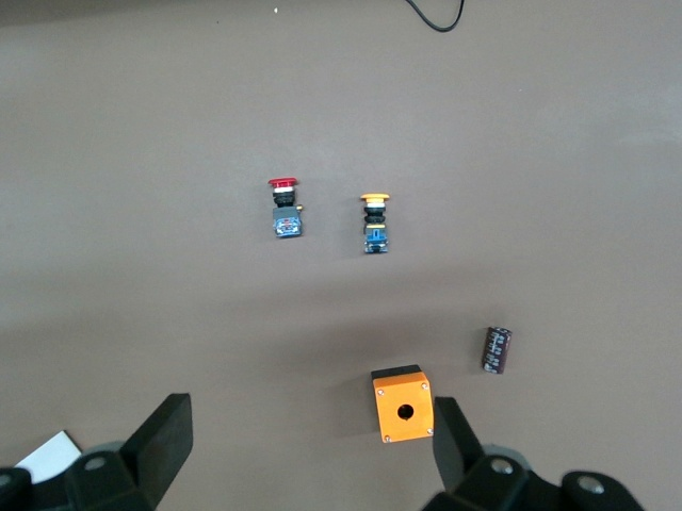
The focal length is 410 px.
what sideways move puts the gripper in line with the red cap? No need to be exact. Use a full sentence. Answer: Taken left-right from the claw, the red cap is located 7 cm left.
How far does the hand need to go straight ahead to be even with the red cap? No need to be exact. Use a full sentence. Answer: Ignoring sideways offset, the red cap is ahead of the fingertips along the approach axis by 40 cm.
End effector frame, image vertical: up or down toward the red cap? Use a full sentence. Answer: The gripper, to aim squarely at the red cap, must move in the image up.
